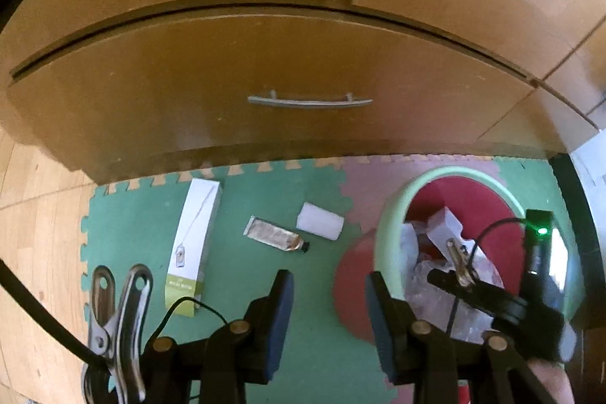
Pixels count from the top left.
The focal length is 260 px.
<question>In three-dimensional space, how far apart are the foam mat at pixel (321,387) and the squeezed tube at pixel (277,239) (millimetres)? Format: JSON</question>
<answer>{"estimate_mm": 276}</answer>
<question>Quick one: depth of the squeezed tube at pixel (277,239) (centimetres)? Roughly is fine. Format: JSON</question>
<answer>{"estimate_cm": 44}</answer>
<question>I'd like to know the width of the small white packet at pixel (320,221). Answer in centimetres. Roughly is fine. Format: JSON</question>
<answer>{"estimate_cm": 5}</answer>
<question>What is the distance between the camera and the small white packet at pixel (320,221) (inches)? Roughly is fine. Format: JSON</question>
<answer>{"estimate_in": 18}</answer>
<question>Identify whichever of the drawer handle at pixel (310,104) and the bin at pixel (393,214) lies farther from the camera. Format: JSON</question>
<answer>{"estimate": "drawer handle"}</answer>
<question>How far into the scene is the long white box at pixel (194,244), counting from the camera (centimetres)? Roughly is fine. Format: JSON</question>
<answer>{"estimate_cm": 37}</answer>
